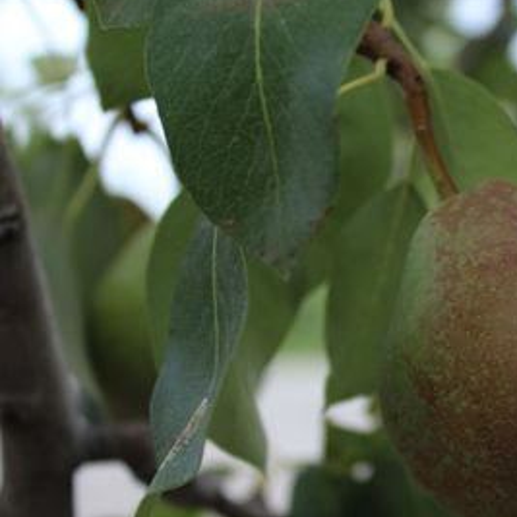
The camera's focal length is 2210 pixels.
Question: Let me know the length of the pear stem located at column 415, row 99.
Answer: 0.045 metres.

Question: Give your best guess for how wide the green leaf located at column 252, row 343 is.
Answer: 0.039 metres.

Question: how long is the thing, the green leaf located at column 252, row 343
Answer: 0.069 metres.

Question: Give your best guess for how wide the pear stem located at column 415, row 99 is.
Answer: 0.005 metres.

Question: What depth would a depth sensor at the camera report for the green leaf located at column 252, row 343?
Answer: 0.563 metres.

